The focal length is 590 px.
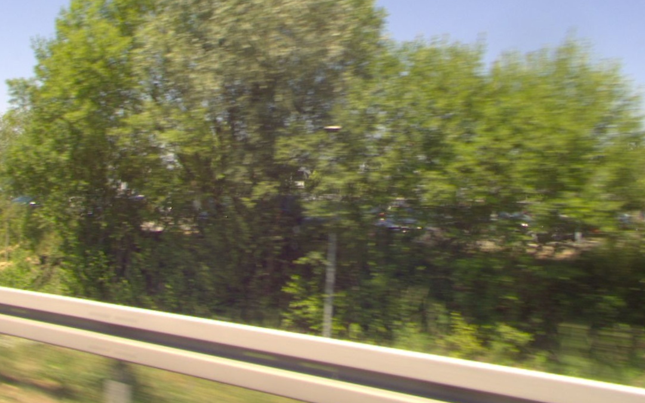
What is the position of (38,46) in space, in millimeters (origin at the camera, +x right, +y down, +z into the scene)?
(-8456, -4427, 16697)

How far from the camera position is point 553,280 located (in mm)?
14314

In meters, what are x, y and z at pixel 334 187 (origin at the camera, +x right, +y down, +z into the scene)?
(0.24, -0.30, 12.72)

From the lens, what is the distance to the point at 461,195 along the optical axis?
1390cm

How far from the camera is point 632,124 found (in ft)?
34.4

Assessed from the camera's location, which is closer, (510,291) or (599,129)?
(599,129)

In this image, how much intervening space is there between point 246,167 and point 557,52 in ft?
23.9

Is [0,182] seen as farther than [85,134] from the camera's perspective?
Yes

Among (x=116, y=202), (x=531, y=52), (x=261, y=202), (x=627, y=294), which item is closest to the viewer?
(x=627, y=294)

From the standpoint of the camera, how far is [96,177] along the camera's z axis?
17.0m

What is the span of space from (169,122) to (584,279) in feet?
31.1

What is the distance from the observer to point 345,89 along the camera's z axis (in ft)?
45.9

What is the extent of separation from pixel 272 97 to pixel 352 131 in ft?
7.97

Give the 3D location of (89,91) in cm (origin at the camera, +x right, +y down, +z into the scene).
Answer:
(-539, -244, 1306)

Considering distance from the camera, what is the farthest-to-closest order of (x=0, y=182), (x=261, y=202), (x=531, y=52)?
(x=0, y=182)
(x=261, y=202)
(x=531, y=52)

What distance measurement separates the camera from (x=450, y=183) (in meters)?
12.4

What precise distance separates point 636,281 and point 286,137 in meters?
8.28

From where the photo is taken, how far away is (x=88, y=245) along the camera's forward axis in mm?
18259

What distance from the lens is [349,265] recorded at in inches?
579

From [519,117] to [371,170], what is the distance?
3.25m

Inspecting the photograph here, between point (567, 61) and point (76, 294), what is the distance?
15207mm

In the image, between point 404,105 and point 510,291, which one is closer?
point 404,105

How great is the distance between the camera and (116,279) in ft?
59.7
